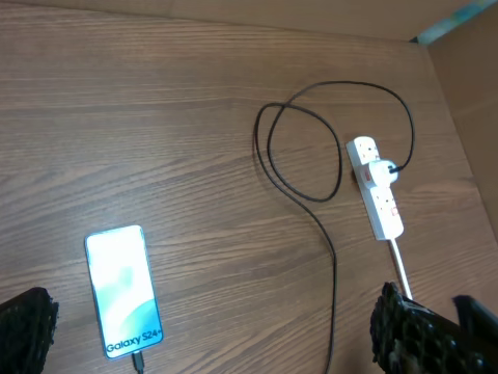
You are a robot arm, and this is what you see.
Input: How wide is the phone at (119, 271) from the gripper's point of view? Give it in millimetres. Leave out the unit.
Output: 74
